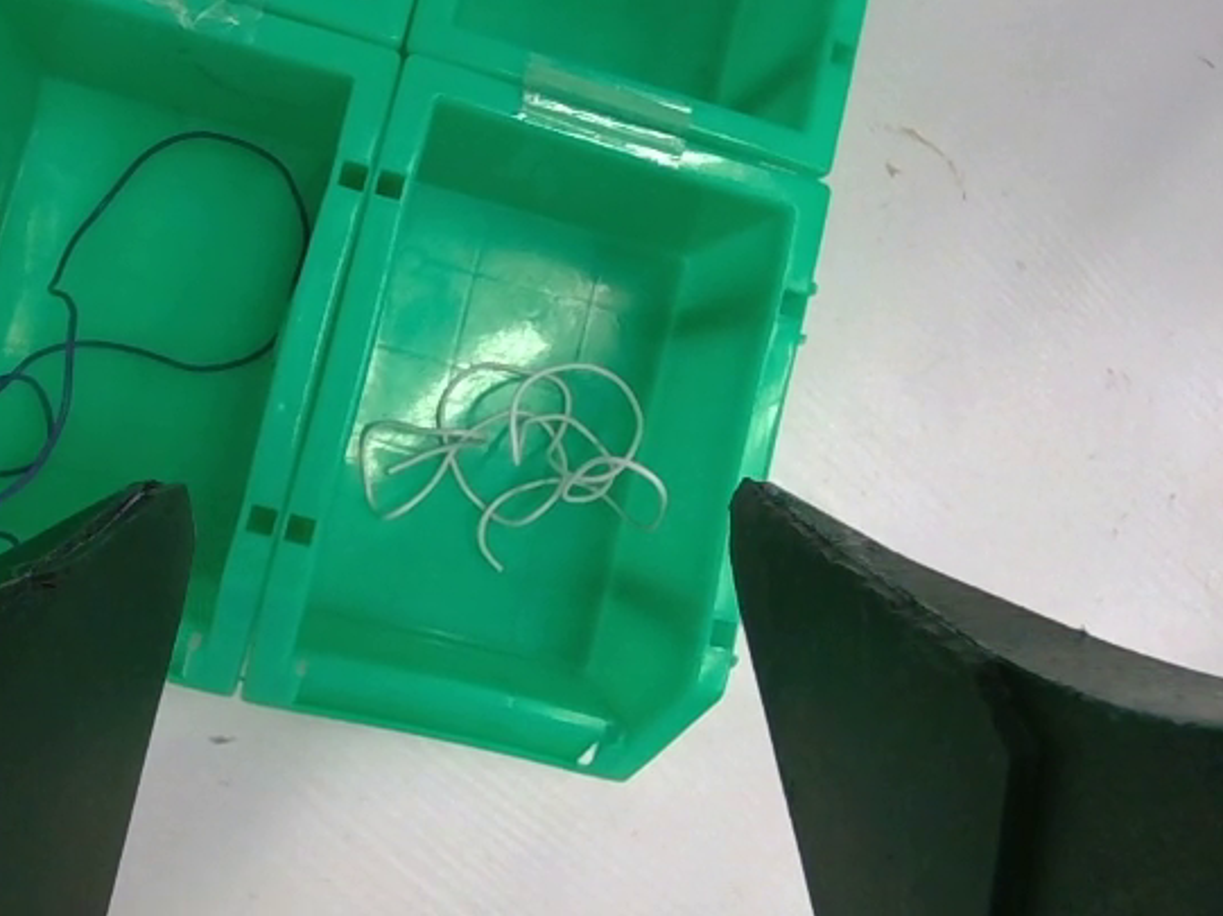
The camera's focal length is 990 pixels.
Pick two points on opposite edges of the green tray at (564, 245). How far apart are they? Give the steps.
True span ~ 17.4 cm
Edges: (469, 741), (622, 145)
Span in the image = sqrt((622 - 469)**2 + (741 - 145)**2) = 615 px
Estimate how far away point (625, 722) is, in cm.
28.4
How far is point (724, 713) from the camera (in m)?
0.335
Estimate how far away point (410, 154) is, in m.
0.247
